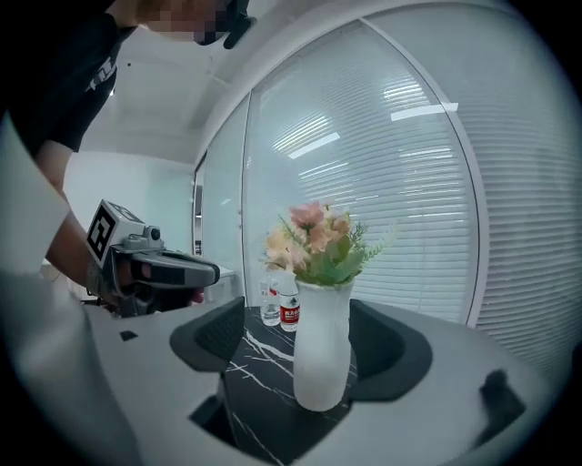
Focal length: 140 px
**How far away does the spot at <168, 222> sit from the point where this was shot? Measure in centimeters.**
About 200.6 centimeters.

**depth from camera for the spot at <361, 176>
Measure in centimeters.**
It's about 43.0 centimeters away.

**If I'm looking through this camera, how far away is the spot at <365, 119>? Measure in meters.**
That's 0.396 meters.

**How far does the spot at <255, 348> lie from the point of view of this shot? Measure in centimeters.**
It's about 31.0 centimeters away.

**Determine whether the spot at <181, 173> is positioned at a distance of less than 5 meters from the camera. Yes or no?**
Yes

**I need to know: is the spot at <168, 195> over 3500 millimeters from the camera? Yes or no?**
No

